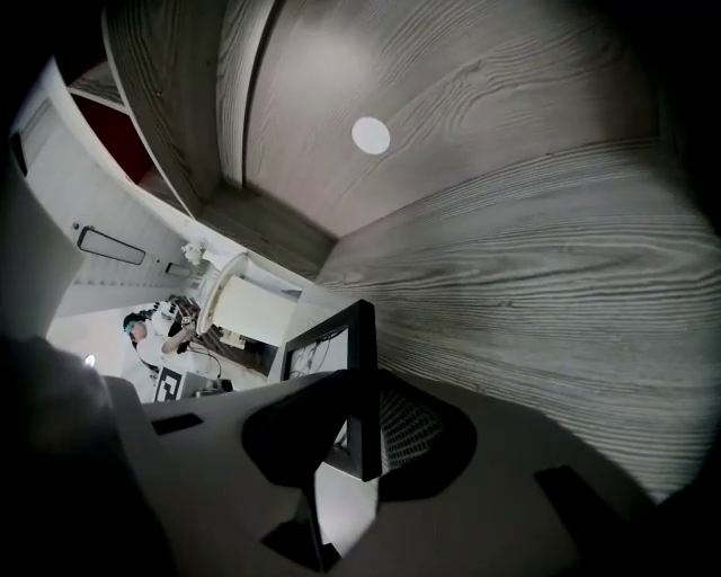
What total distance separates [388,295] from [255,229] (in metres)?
0.36

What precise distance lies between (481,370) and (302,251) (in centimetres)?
42.6

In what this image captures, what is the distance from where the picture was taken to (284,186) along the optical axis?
0.30 metres

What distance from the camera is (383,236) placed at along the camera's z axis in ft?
0.87

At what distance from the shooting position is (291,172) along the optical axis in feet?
0.85

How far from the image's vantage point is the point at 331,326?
128 mm

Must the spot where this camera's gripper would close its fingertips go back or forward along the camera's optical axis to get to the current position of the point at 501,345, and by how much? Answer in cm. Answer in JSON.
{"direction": "back", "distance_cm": 1.9}

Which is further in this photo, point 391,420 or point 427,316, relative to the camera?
point 427,316

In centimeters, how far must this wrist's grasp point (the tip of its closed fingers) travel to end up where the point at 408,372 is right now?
5.7

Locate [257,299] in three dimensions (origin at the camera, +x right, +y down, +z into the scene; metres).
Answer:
(-0.553, 0.067, 0.818)

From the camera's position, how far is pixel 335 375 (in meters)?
0.10

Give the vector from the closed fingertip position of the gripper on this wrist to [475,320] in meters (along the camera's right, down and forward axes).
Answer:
(0.090, -0.028, 0.003)

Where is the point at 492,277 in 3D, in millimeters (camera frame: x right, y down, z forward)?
(100, -7, 110)

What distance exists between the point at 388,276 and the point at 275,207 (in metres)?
0.35

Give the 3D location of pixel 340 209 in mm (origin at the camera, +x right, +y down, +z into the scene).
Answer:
(-41, -153, 318)

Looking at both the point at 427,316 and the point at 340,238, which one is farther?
the point at 340,238

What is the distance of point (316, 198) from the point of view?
12.20 inches

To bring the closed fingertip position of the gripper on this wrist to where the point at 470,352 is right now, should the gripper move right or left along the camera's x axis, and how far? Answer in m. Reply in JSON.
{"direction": "right", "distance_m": 0.083}

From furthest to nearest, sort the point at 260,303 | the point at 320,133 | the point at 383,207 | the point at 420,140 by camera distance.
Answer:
the point at 260,303, the point at 383,207, the point at 320,133, the point at 420,140

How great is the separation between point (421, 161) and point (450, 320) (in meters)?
0.18

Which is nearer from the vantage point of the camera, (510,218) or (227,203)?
(510,218)

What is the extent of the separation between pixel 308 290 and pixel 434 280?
369mm

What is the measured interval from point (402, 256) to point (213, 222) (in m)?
0.41

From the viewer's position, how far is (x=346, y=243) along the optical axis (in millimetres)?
378

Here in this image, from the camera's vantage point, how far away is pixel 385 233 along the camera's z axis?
0.26m

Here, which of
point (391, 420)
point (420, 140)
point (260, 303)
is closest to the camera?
point (391, 420)

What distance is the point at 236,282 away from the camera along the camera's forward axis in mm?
751
